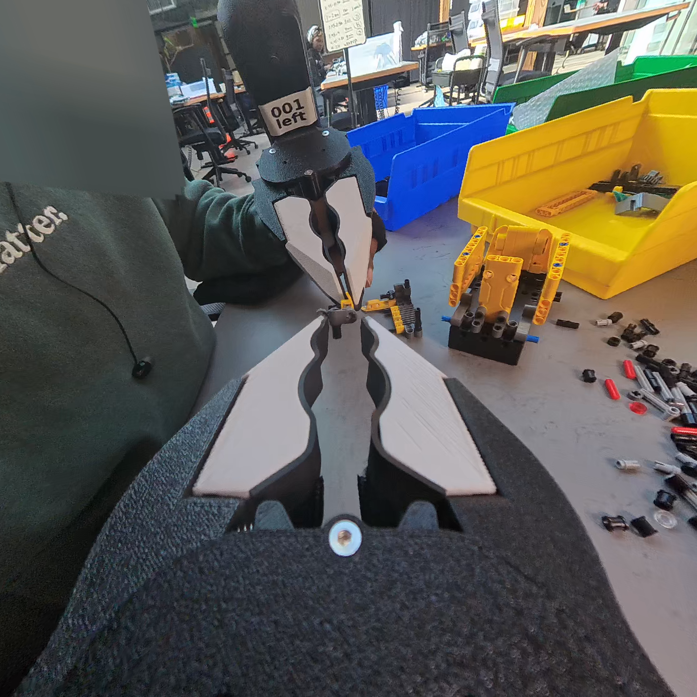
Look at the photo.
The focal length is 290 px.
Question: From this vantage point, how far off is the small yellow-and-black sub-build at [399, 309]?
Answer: 304 millimetres.

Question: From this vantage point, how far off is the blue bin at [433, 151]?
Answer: 403 millimetres.

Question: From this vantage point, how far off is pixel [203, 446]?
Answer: 72 millimetres.

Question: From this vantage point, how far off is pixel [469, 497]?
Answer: 62 millimetres.

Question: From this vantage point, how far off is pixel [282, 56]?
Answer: 176 millimetres.

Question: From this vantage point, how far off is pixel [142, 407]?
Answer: 224 millimetres.

